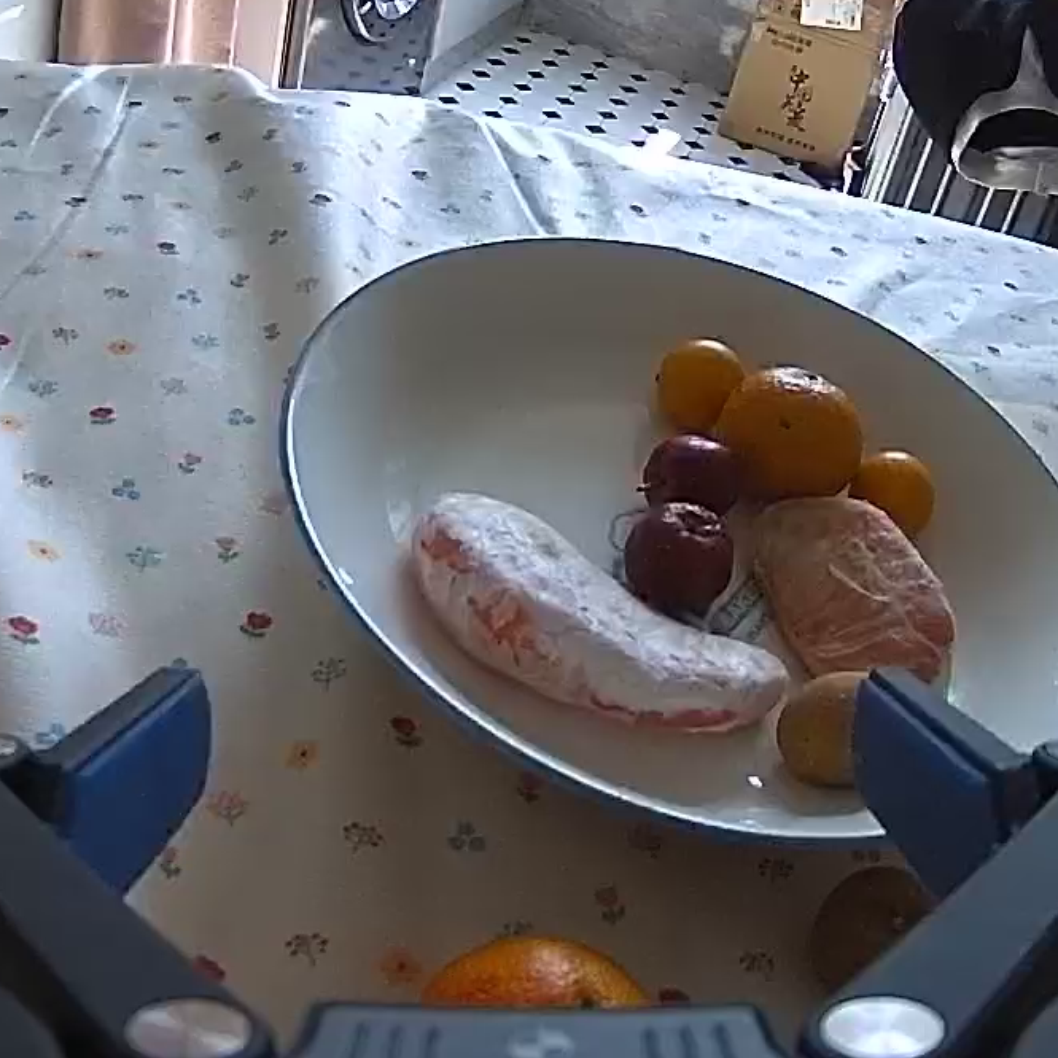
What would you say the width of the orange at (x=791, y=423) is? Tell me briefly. Around 0.040 m across.
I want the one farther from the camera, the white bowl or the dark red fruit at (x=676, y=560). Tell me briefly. My answer is the white bowl.
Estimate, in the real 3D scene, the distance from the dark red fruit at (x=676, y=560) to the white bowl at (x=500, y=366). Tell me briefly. It's about 0.080 m.
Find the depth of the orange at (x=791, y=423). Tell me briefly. Estimated at 0.307 m.
